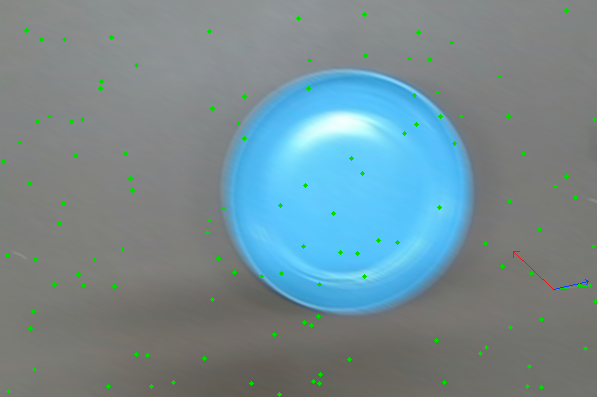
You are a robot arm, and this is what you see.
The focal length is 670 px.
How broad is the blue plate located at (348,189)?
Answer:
198 millimetres
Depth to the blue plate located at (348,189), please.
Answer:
557 millimetres
